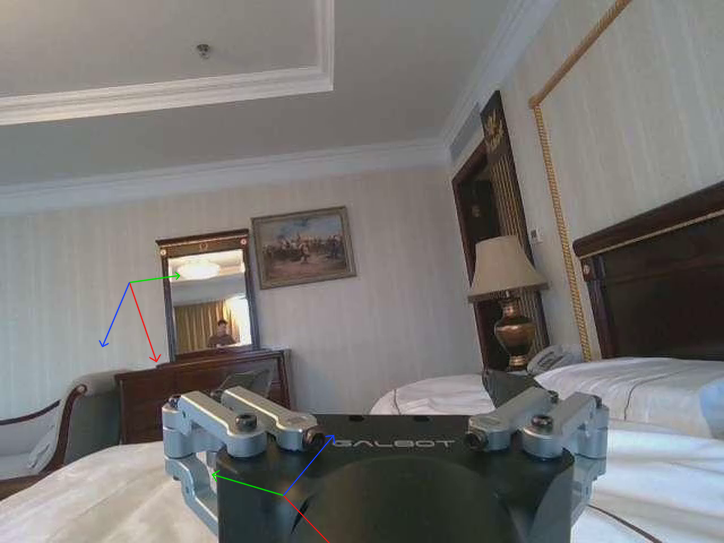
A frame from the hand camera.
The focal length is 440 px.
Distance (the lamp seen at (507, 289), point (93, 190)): 10.4 ft.
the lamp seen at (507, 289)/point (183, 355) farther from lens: Point (183, 355).
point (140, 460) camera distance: 4.2 ft.
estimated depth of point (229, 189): 11.5 ft.
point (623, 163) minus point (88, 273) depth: -5.7 ft.
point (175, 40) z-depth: 7.4 ft.
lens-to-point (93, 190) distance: 11.3 ft.
